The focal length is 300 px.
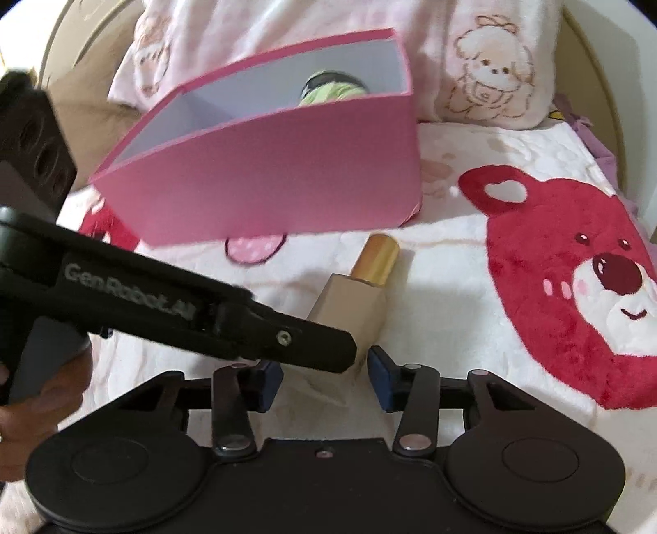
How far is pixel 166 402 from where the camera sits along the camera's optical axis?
0.227 ft

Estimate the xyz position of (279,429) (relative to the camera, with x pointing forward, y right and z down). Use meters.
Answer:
(0.151, -0.023, 0.077)

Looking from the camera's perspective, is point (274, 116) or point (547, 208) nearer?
point (274, 116)

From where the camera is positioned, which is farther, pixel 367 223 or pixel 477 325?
pixel 367 223

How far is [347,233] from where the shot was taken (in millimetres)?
232

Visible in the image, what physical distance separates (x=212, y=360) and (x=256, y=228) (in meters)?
0.11

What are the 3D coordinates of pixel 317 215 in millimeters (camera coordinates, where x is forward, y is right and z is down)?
(222, -4, -51)

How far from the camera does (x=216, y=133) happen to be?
16.7 cm

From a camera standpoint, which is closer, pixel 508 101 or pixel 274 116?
pixel 274 116

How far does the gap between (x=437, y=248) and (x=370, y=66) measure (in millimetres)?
233

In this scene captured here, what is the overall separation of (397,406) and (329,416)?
0.202ft

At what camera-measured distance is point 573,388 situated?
11.7 cm

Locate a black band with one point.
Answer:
(332, 88)

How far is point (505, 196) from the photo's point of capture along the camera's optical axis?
208 mm

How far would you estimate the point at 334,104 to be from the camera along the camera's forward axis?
0.14 m

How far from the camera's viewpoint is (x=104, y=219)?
1.199ft

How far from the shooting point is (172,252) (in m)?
0.27

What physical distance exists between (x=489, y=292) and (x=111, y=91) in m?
0.61
